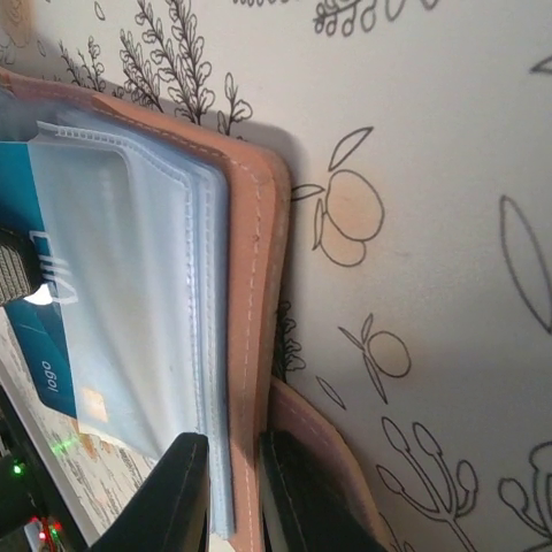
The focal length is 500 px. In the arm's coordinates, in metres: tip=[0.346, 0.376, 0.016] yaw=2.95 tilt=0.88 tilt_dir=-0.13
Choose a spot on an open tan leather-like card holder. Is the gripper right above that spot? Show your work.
Open tan leather-like card holder: at (254, 254)
Spot straight below the gripper: (245, 453)
Gap right in the image ~ 0.001 m
Gap up in the image ~ 0.042 m
Image right, in the arm's axes = (cos(yaw), sin(yaw)) = (cos(2.95), sin(2.95)) = (-0.982, 0.190)
Image up, in the arm's axes = (-sin(yaw), cos(yaw)) = (-0.190, -0.982)
Move = gap right * image right + gap up * image up = 0.001 * (-0.982, 0.190) + 0.042 * (-0.190, -0.982) = (-0.009, -0.041) m
Goal = tip + move = (0.346, 0.376) + (-0.009, -0.041) = (0.337, 0.335) m
Distance to move = sqrt((-0.009)**2 + (-0.041)**2) = 0.042 m
Lined up (within 0.02 m)? 0.042 >= 0.02, so no
